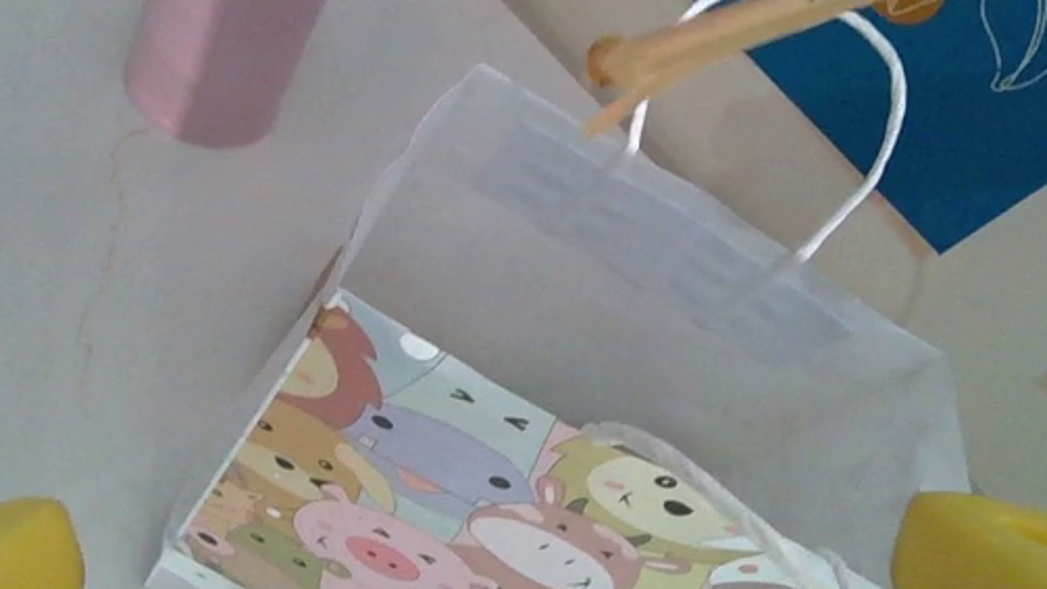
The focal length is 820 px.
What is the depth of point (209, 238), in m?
0.506
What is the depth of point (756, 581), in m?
0.225
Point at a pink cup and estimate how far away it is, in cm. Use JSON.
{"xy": [232, 13], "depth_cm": 46.9}
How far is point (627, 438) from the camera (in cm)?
20.2
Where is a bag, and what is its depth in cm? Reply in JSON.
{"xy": [588, 286], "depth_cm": 33.7}
